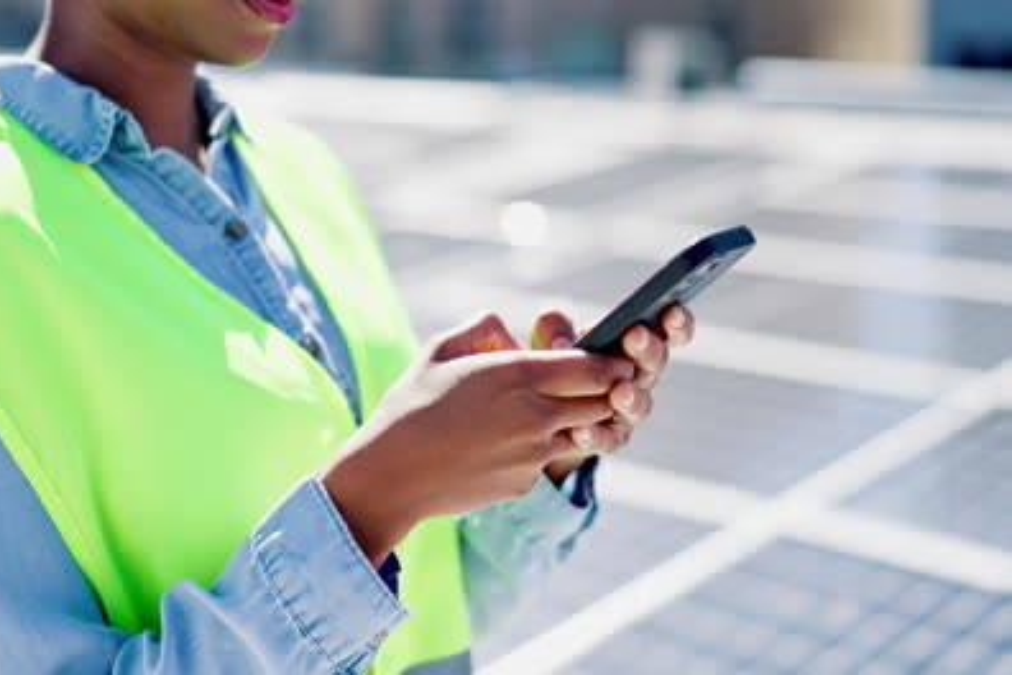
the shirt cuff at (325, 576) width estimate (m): 0.06
